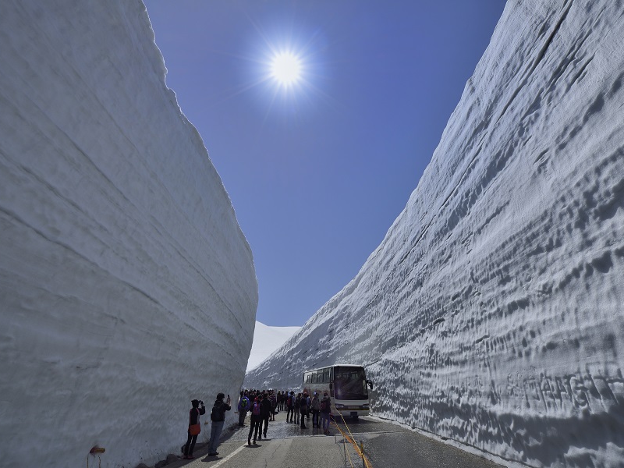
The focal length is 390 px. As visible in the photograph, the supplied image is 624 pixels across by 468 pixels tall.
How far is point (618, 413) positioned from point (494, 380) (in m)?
3.31

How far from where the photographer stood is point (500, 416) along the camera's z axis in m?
7.41

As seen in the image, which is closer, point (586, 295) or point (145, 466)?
point (586, 295)

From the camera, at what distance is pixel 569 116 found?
6.08 m

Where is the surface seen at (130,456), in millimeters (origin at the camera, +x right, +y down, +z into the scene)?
(-3352, 4118, 7200)

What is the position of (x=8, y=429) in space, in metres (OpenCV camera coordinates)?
(-3.47, 2.23, 4.45)

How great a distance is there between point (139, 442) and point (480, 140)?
10.6m

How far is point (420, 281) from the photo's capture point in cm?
1470

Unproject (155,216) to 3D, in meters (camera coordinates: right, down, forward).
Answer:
(-3.44, -0.38, 8.57)

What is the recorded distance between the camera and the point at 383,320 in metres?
21.0

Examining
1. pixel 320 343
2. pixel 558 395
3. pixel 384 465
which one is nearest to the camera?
pixel 558 395

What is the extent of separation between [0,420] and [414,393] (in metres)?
12.3

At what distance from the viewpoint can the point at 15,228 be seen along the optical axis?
4.54 m

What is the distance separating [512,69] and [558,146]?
3.37m

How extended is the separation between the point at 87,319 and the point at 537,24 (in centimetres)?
977

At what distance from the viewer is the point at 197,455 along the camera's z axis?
30.1 ft

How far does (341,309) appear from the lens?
34.5 m

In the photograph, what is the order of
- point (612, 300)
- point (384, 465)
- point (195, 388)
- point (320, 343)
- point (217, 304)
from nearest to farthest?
1. point (612, 300)
2. point (384, 465)
3. point (195, 388)
4. point (217, 304)
5. point (320, 343)

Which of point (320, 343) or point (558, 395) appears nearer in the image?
point (558, 395)

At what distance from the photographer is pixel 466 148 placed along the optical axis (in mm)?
11418

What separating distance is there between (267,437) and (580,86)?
488 inches

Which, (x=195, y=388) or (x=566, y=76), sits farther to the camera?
(x=195, y=388)

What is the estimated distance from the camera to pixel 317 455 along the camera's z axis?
826 cm
